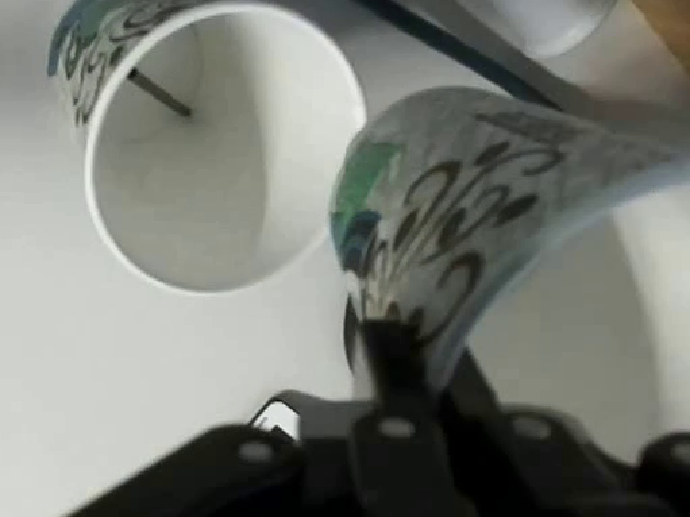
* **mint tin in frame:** no
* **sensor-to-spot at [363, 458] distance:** 4.8 in
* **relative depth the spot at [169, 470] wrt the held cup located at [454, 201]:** -2.5 in
